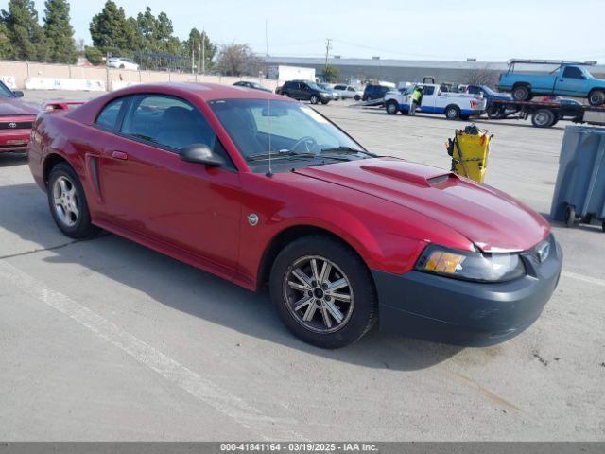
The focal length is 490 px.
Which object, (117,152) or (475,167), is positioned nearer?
(117,152)

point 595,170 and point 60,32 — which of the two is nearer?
point 595,170

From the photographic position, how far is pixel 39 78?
3481 centimetres

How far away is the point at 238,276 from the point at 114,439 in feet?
4.56

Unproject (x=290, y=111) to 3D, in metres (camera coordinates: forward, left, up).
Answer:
(4.35, 0.10, 1.03)

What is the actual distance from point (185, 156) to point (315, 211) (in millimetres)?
1032

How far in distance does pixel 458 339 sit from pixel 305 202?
47.4 inches

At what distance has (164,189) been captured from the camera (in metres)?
3.79

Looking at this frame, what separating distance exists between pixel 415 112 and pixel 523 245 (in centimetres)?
2897

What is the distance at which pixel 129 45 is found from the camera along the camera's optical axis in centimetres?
6394

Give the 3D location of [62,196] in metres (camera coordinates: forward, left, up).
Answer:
(4.88, 2.38, 0.30)

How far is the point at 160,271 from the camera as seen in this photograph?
4.27m

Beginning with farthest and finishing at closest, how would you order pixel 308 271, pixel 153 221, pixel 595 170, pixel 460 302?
pixel 595 170 → pixel 153 221 → pixel 308 271 → pixel 460 302

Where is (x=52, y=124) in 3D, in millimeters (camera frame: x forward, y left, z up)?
(4938, 2512, 1031)

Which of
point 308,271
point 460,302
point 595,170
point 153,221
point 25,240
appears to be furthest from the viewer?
point 595,170

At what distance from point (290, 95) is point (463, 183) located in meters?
35.8

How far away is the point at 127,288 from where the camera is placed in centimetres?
392

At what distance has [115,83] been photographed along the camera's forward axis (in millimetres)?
39562

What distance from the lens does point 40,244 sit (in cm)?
475

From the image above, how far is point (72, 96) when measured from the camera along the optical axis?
2855 centimetres

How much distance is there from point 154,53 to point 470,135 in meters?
65.4

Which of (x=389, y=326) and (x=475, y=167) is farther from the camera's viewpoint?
(x=475, y=167)

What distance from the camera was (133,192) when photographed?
13.3 ft
